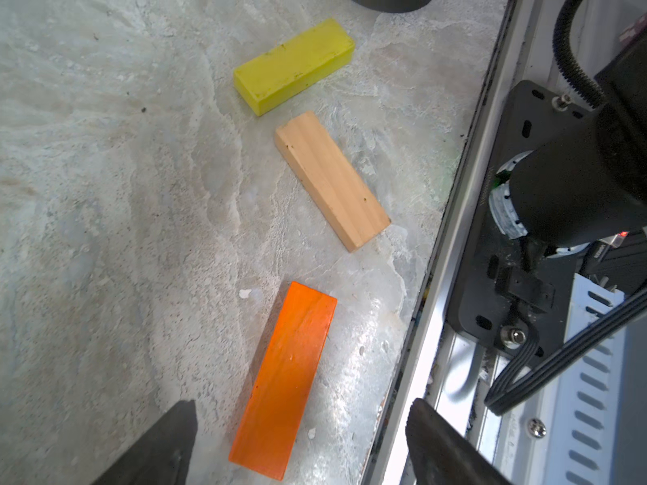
Q: Is it the case that the spot at pixel (450, 69) is closer to the camera than the spot at pixel (25, 354)?
A) Yes
B) No
A: B) No
Q: How far off is the spot at pixel (12, 104) from whoever took this picture?
A) 157 millimeters
B) 264 millimeters
A: A) 157 millimeters
Q: Length of the straight line joining the spot at pixel (201, 434) and the spot at pixel (12, 104)?
A) 220 millimeters
B) 467 millimeters
A: A) 220 millimeters
Q: Is the spot at pixel (259, 401) located more distant from the camera compared to the spot at pixel (241, 78)?
A) Yes
B) No
A: B) No
